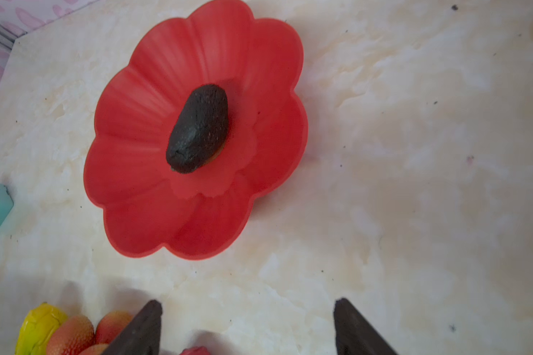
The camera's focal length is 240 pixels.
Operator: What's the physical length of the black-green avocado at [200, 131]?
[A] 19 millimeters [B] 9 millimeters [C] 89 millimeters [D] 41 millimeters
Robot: [C] 89 millimeters
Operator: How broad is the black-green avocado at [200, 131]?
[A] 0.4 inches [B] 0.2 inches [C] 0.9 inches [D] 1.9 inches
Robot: [D] 1.9 inches
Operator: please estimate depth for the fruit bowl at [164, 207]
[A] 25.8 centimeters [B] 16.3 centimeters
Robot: [A] 25.8 centimeters
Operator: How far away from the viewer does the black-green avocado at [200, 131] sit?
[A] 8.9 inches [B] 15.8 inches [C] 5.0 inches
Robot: [A] 8.9 inches
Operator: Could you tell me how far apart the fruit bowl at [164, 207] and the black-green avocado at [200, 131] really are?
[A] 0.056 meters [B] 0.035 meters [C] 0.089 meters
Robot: [C] 0.089 meters
